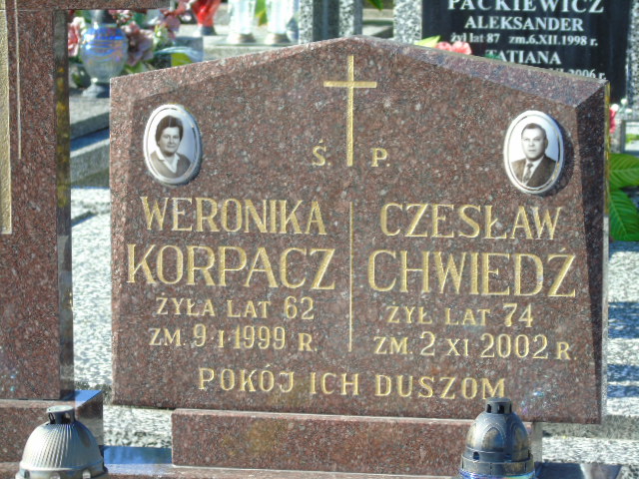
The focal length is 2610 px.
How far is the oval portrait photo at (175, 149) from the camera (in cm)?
398.5
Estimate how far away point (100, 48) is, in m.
6.94
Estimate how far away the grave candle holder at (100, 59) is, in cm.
700.0
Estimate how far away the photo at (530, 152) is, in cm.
385.0
